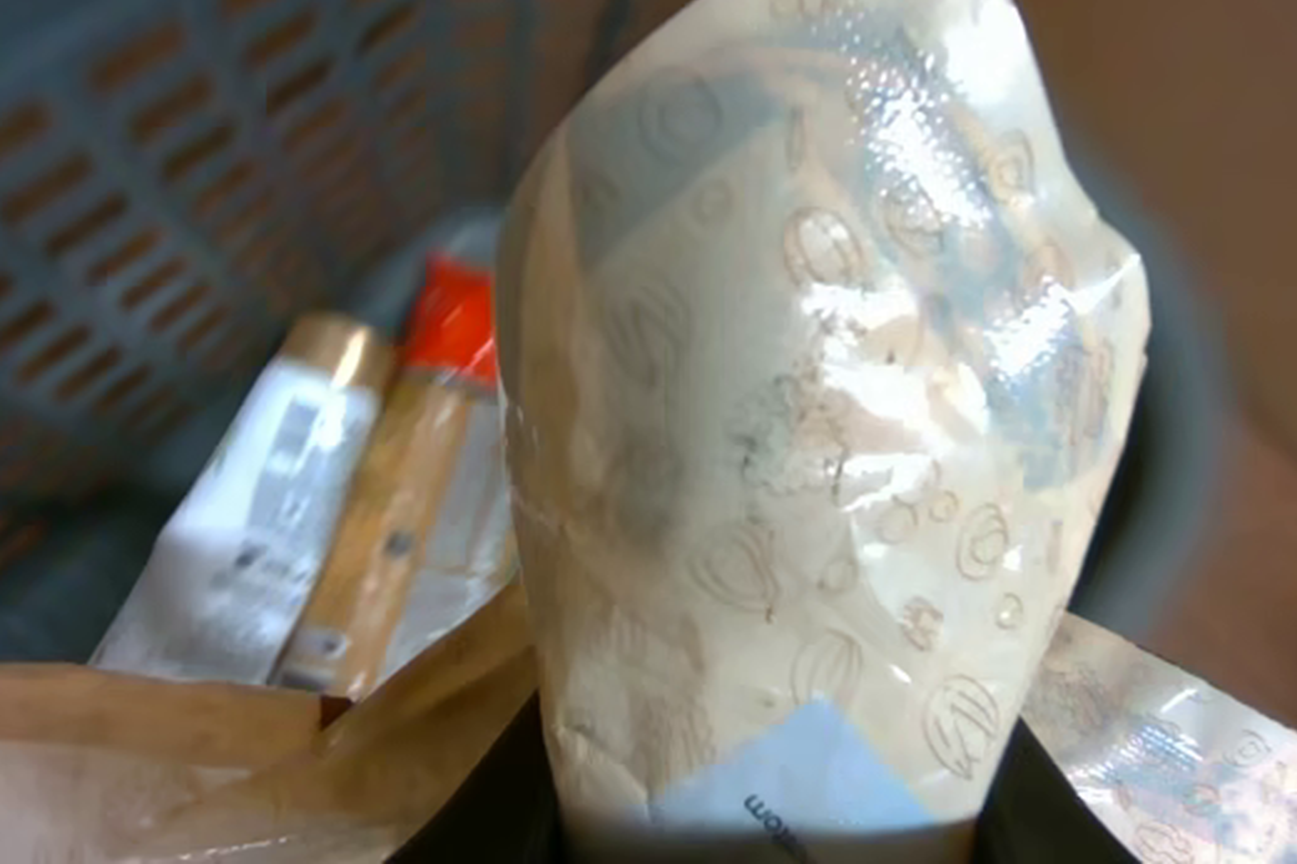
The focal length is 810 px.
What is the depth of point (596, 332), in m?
0.068
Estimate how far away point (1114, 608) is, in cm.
55.4
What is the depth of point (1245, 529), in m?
0.606
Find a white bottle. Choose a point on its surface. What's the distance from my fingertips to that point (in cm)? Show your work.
Where the fingertips would meet: at (741, 703), depth ≈ 9.5 cm
White bottle: at (210, 613), depth ≈ 32.5 cm
Ahead = object depth - fingertip depth = 32.5 - 9.5 = 23.0 cm
Right of the fingertips ≈ -21.8 cm
Down from the fingertips ≈ 4.6 cm
Total distance = √(ahead² + right² + down²) = √(23.0² + (-21.8)² + 4.6²) = 32.0 cm
